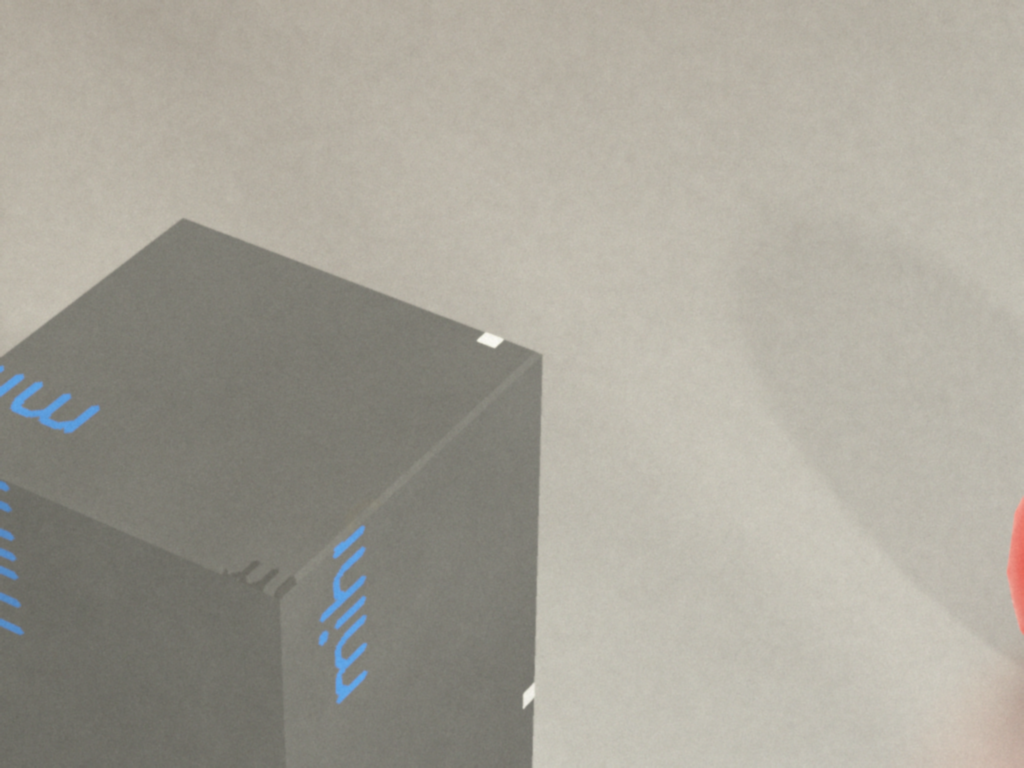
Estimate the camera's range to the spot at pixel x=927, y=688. Approximately 73.2 cm.
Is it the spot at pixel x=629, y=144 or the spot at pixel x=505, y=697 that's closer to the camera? The spot at pixel x=505, y=697.
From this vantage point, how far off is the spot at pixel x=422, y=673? Approximately 49.9 cm.
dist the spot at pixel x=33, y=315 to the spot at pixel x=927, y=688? Approximately 25.9 cm.
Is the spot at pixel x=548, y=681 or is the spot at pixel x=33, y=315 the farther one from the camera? The spot at pixel x=33, y=315.
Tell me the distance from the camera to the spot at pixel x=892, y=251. Approximately 87.3 cm.
